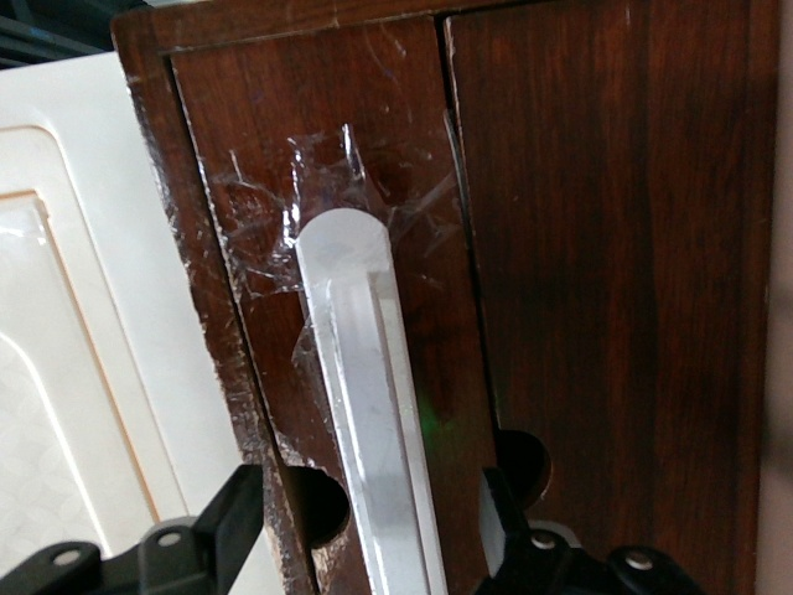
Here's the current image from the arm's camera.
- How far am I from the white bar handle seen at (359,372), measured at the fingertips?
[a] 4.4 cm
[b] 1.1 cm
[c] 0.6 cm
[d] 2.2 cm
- [a] 4.4 cm
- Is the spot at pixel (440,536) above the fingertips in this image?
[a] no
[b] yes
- [a] no
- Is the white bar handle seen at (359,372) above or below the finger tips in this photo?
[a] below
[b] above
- [b] above
